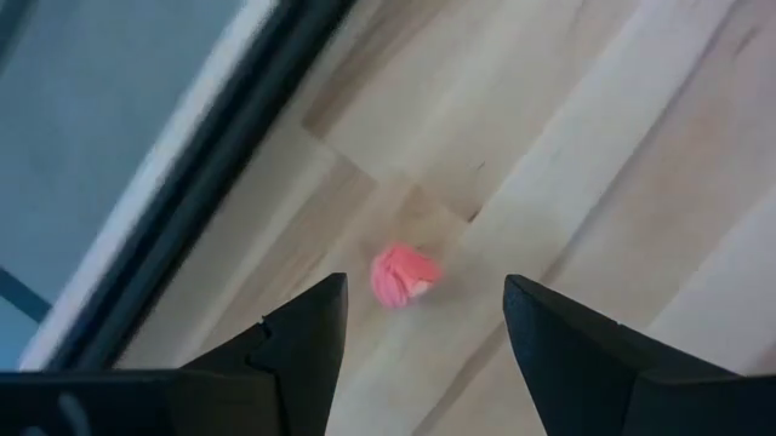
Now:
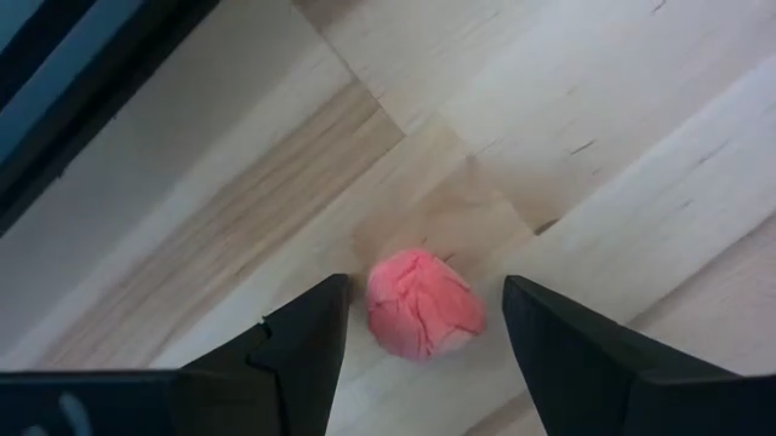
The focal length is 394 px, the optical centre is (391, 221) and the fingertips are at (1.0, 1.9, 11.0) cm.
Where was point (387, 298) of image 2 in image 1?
[381, 274]
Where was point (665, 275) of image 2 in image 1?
[560, 231]
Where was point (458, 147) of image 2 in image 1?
[408, 182]
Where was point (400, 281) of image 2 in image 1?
[386, 263]
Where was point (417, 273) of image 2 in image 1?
[395, 256]
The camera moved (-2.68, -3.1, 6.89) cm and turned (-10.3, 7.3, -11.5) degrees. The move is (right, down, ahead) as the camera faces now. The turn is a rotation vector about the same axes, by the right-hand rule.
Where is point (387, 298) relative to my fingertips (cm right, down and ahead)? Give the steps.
Match in image 1: (381, 274)
Lens distortion: small
Without the rotation = (381, 274) rotated by (10.3, -7.3, 11.5) degrees = (327, 195)
Parallax in y = 195 - 298 = -103 px
Pixels from centre = 195 - 221 = -26 px
Depth = (focal length × move down - pixels from centre × move ahead) / parallax = (394 × (-3.1) - (-26) × 6.89) / (-103) = (-1221.4 - (-179.14)) / (-103) = -1042.26 / (-103) = 10.1 cm
Right of the camera = (x - centre x) × depth / focal length = (387 - 391) × 10.1 / 394 = -0.1 cm
Down from the camera = (y - centre y) × depth / focal length = (298 - 221) × 10.1 / 394 = 2.0 cm
From the fingertips = (right, down, depth) - fingertips = (-0.1, 2.0, 10.1) - (1.0, 1.9, 11.0) = (-1.1, 0.1, -0.9) cm
Would closing now pinch that exact spot? yes
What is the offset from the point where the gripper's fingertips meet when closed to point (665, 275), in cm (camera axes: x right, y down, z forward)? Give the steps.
Match in image 1: (560, 231)
Lens distortion: small
Without the rotation = (560, 231) rotated by (10.3, -7.3, 11.5) degrees = (506, 189)
Parallax in x = 506 - 665 = -159 px
Pixels from centre = 506 - 391 = 115 px
Depth = (focal length × move right - pixels from centre × move ahead) / parallax = (394 × (-2.68) - 115 × 6.89) / (-159) = (-1055.92 - 792.35) / (-159) = -1848.27 / (-159) = 11.6 cm
Right of the camera = (x - centre x) × depth / focal length = (665 - 391) × 11.6 / 394 = 8.1 cm
Down from the camera = (y - centre y) × depth / focal length = (275 - 221) × 11.6 / 394 = 1.6 cm
From the fingertips = (right, down, depth) - fingertips = (8.1, 1.6, 11.6) - (1.0, 1.9, 11.0) = (7.1, -0.3, 0.6) cm
Would closing now pinch that exact spot? no
